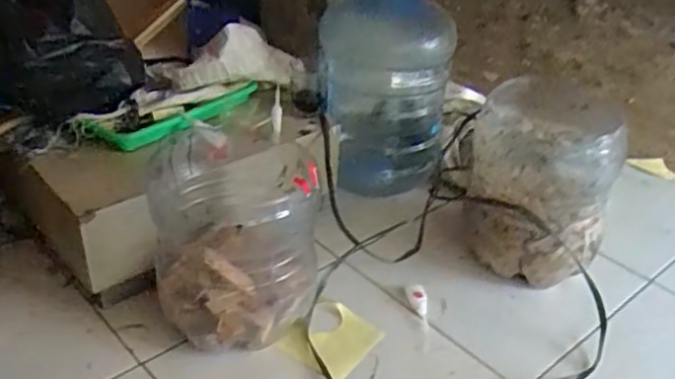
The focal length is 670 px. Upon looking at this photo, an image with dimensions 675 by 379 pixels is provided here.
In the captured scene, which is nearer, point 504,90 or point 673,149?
point 504,90

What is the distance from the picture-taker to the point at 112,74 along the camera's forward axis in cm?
107.7

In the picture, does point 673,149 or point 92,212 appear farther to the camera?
point 673,149

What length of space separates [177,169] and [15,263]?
35.9cm

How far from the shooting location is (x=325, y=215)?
1229 mm

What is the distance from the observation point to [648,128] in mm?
1995

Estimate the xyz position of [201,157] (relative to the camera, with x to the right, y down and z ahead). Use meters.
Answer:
(-0.213, -0.050, 1.053)

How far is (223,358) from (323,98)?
528mm

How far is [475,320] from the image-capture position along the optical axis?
1091mm

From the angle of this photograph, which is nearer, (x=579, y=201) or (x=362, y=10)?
(x=579, y=201)

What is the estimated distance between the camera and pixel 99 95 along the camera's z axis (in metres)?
1.105

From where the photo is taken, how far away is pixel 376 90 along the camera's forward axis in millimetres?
1327

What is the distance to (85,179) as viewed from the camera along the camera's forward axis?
1039 millimetres

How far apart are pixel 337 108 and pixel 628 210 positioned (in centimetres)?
61.5

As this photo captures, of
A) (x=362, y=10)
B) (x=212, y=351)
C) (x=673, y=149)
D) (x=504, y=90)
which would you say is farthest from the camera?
(x=673, y=149)

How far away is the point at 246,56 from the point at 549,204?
580mm

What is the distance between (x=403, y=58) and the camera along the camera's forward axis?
48.98 inches

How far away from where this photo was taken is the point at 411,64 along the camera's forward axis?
1.248 m

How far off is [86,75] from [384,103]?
564 mm

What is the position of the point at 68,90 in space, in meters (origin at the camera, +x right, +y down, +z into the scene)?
(-0.436, -0.161, 1.088)

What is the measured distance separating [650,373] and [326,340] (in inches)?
19.30

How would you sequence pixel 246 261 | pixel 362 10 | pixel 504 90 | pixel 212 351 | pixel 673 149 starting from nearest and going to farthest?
1. pixel 246 261
2. pixel 212 351
3. pixel 504 90
4. pixel 362 10
5. pixel 673 149

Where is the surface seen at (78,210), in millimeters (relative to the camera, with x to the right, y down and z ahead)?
(-394, 32, 1021)
